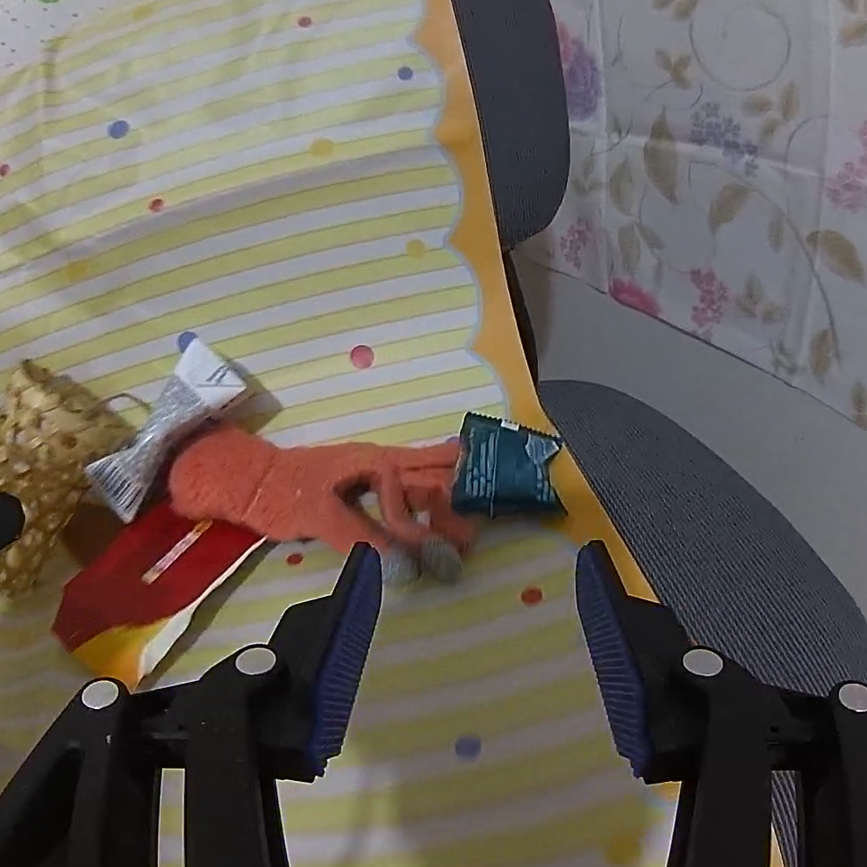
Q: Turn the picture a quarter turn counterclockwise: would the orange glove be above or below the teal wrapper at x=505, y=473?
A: below
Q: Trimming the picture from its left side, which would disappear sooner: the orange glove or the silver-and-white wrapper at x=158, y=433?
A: the silver-and-white wrapper
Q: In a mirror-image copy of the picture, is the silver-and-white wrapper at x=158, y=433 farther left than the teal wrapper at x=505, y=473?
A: no
